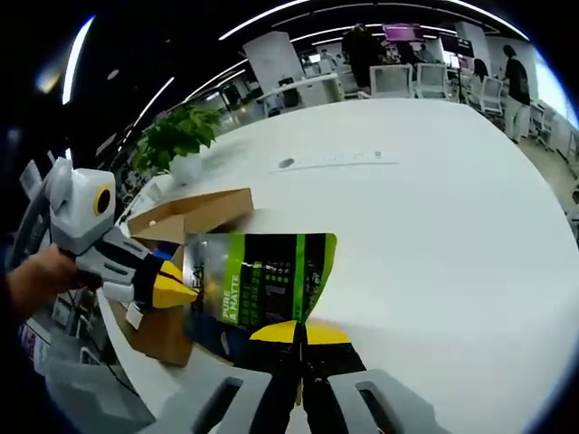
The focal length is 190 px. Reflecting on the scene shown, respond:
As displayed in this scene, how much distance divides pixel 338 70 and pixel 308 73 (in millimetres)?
2742

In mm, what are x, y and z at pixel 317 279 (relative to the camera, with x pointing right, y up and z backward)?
(12, -30, -116)

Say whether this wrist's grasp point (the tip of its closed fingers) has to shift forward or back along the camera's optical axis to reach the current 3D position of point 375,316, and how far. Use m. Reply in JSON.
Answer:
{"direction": "forward", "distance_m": 0.040}

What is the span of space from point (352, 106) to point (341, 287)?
75.5 cm

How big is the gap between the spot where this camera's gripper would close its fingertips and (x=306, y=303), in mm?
16

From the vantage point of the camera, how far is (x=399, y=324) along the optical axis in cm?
15.3

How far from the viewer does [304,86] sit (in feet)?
7.654

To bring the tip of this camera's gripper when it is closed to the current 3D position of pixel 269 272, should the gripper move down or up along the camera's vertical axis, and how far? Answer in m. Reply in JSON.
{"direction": "up", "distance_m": 0.026}

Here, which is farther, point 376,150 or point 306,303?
point 376,150

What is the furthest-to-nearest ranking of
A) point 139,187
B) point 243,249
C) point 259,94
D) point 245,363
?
point 259,94, point 139,187, point 243,249, point 245,363

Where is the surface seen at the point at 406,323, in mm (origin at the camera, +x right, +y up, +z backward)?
(106, -90, -151)

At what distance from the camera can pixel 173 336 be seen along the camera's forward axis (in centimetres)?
17.5

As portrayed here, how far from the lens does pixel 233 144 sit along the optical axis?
2.544 ft

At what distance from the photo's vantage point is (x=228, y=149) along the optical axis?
744mm

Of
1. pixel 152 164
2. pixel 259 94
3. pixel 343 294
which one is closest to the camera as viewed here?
pixel 343 294

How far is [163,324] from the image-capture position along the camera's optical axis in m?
0.167

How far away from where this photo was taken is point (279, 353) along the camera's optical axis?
0.070 meters

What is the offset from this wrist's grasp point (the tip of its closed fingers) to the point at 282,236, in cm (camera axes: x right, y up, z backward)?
(-2.2, 5.2, -0.6)

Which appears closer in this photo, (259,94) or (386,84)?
(386,84)

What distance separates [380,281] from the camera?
7.47 inches

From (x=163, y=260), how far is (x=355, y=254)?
0.718 feet

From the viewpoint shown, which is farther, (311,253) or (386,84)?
(386,84)

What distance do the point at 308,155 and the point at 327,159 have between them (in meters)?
0.065

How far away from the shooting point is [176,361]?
17.1 centimetres

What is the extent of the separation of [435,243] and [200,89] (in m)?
6.882

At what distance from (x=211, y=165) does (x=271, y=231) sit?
55.1cm

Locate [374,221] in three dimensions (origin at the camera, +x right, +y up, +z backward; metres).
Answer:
(0.102, 0.013, -0.244)
